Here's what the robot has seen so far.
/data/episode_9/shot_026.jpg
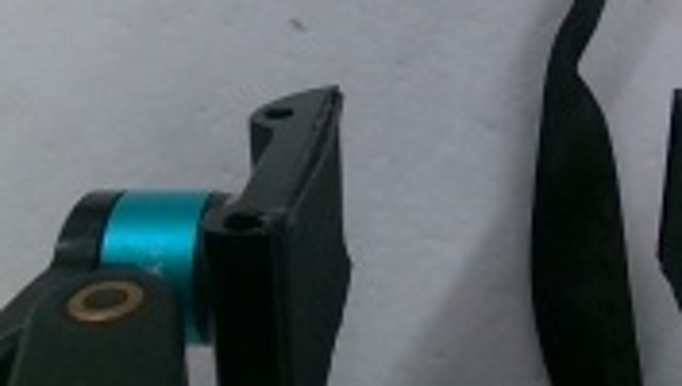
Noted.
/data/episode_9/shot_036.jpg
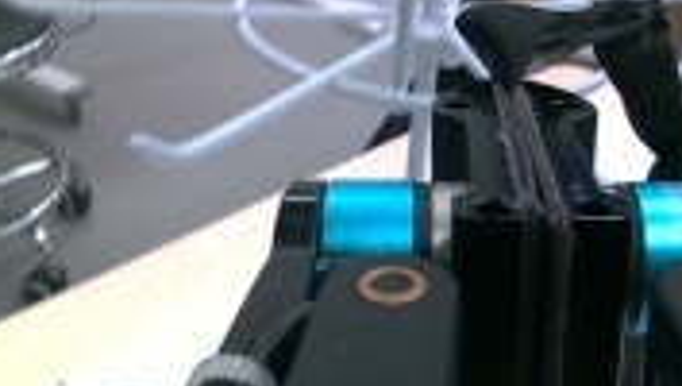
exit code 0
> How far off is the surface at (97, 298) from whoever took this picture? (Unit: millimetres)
That's 449 millimeters.
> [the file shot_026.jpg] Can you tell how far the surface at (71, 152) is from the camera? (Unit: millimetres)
Maybe 139 millimeters.
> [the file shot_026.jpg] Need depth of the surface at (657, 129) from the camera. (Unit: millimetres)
Estimated at 127 millimeters.
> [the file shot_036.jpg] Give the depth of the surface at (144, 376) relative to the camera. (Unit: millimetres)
382 millimeters.
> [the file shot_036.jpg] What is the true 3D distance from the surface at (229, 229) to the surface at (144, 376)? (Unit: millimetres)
Just about 136 millimeters.
